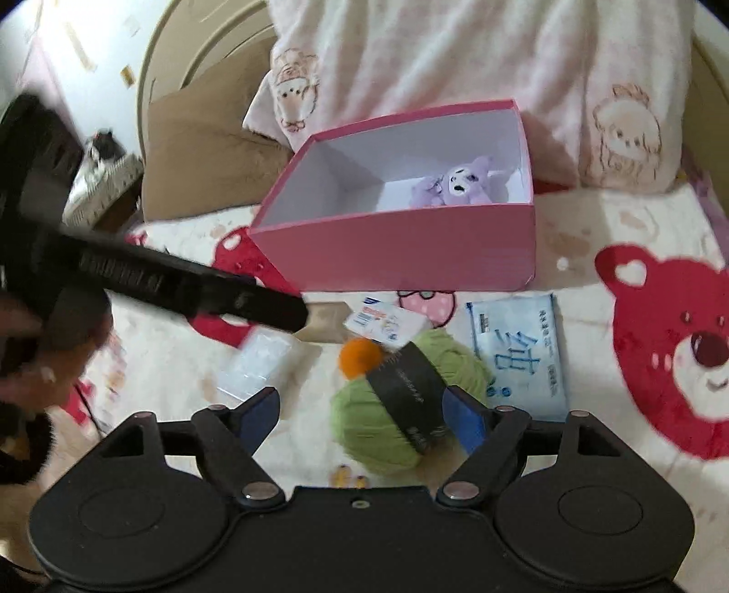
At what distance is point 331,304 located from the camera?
14.11 inches

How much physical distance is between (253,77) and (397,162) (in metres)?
0.33

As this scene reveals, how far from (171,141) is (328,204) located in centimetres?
49.4

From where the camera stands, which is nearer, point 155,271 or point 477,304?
point 155,271

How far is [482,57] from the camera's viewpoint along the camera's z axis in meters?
0.32

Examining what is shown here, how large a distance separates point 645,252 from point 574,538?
37.0 centimetres

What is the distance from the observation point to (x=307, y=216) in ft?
1.46

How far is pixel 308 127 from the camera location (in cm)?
47.6

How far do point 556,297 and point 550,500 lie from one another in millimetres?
290

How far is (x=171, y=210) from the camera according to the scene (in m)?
0.71

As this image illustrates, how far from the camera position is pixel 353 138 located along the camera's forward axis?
17.16 inches

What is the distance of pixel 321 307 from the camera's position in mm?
362

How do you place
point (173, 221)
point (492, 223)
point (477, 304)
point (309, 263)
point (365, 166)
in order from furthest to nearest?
point (173, 221)
point (365, 166)
point (309, 263)
point (477, 304)
point (492, 223)

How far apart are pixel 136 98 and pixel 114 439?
1.22m

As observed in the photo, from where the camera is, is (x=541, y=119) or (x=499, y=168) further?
(x=499, y=168)

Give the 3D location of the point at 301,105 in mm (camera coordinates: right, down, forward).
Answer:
(-92, -326, 457)

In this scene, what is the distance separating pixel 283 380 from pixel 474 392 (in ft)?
0.64

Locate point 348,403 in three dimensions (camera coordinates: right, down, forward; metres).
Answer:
(-0.008, 0.066, 0.242)

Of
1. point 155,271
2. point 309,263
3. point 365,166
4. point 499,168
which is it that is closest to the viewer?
point 155,271

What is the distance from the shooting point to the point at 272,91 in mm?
477

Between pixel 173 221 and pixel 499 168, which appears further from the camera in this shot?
pixel 173 221

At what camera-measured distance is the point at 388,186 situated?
48.7cm

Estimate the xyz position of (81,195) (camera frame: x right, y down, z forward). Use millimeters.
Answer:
(-1219, -518, 1047)
